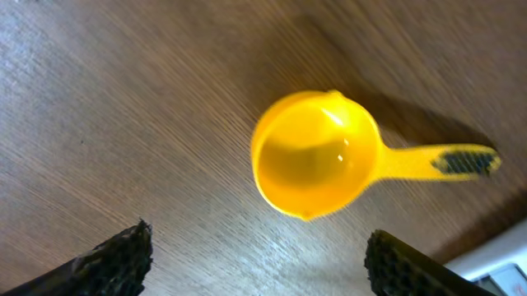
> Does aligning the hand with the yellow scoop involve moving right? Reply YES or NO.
YES.
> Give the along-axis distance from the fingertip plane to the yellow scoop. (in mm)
67
